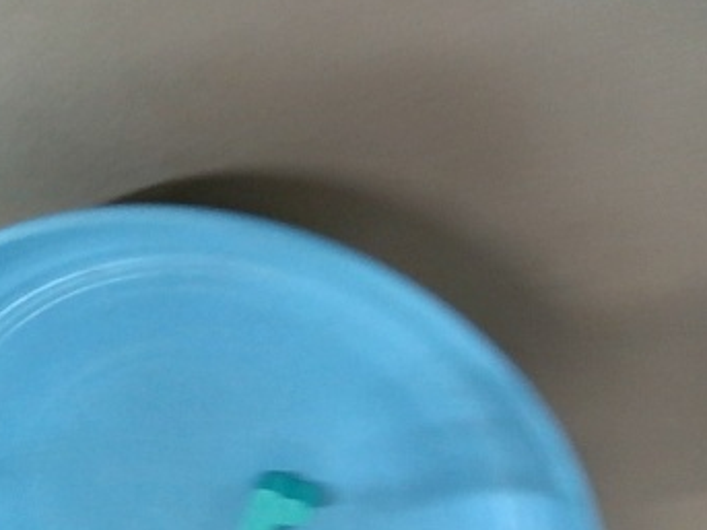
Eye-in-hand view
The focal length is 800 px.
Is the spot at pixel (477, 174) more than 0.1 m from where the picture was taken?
Yes

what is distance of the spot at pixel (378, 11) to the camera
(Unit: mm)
About 168 mm

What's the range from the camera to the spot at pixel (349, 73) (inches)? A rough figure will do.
About 7 in

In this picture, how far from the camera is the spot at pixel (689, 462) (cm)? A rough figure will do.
About 19 cm

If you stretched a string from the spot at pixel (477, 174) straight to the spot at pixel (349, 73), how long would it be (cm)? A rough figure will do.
About 3 cm

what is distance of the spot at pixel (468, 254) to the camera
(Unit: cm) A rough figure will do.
About 18 cm

